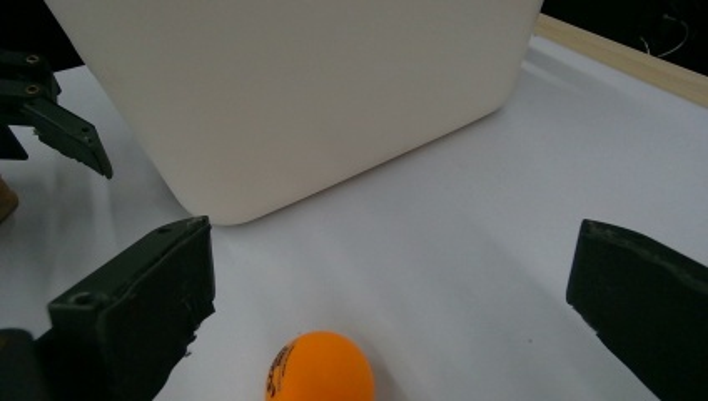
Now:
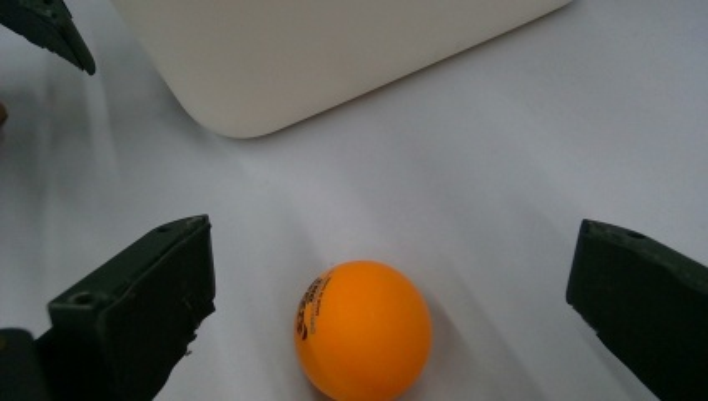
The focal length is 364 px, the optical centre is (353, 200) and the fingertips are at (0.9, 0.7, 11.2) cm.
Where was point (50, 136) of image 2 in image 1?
[58, 221]
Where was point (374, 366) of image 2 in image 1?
out of view
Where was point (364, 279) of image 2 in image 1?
[321, 346]
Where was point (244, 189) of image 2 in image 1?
[228, 269]
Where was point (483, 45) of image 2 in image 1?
[429, 145]
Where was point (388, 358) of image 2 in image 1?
out of view
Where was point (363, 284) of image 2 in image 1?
[320, 351]
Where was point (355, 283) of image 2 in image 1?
[314, 350]
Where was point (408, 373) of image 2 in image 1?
out of view
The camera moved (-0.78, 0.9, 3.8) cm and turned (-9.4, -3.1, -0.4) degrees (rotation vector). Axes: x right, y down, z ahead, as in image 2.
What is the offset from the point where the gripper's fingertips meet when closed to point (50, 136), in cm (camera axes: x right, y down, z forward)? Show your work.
Match in image 1: (58, 221)
Lens distortion: small
Without the rotation = (58, 221) rotated by (9.4, 3.1, 0.4) degrees = (88, 160)
Shift in x = 88 − 50 = 38 px
Pixels from centre = 88 − 353 = -265 px
Depth = (focal length × move right − pixels from centre × move ahead) / shift = (364 × (-0.78) − (-265) × 3.8) / 38 = (-283.92 − (-1007)) / 38 = 723.08 / 38 = 19.0 cm
Right of the camera = (x − centre x) × depth / focal length = (50 − 353) × 19.0 / 364 = -15.8 cm
Down from the camera = (y − centre y) × depth / focal length = (136 − 200) × 19.0 / 364 = -3.3 cm
Offset = (right, down, depth) − fingertips = (-15.8, -3.3, 19.0) − (0.9, 0.7, 11.2) = (-16.7, -4.0, 7.8) cm
Between the fingers? no
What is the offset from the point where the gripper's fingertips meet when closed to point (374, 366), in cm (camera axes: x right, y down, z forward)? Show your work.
Match in image 1: out of view, so can't triangulate
Depth by eye ≈ 9.3 cm
Right of the camera = (x − centre x) × depth / focal length = (374 − 353) × 9.3 / 364 = 0.5 cm
Down from the camera = (y − centre y) × depth / focal length = (366 − 200) × 9.3 / 364 = 4.2 cm
Offset = (right, down, depth) − fingertips = (0.5, 4.2, 9.3) − (0.9, 0.7, 11.2) = (-0.4, 3.5, -1.9) cm
Between the fingers? no
